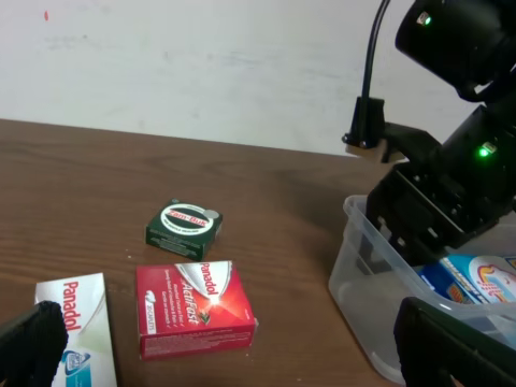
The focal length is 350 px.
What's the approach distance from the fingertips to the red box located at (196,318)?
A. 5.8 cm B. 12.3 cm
B.
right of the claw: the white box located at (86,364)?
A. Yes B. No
B.
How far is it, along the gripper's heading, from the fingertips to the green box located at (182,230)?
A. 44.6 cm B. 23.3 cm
B.
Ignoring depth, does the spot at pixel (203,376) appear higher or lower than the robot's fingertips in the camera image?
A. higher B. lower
B.
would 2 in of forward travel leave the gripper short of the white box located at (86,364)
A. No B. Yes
B.
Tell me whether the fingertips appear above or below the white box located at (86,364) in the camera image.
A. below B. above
B.
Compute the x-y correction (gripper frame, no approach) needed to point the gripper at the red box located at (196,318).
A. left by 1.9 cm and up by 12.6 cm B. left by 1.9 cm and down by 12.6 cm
B.
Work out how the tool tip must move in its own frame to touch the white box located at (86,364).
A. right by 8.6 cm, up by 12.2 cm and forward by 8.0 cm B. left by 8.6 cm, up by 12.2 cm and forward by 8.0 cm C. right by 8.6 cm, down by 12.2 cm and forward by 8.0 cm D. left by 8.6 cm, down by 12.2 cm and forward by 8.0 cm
D.
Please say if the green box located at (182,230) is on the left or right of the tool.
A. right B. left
B.
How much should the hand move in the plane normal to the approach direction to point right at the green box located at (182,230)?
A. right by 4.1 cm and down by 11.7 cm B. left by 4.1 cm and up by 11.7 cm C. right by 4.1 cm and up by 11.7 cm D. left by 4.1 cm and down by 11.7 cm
D.
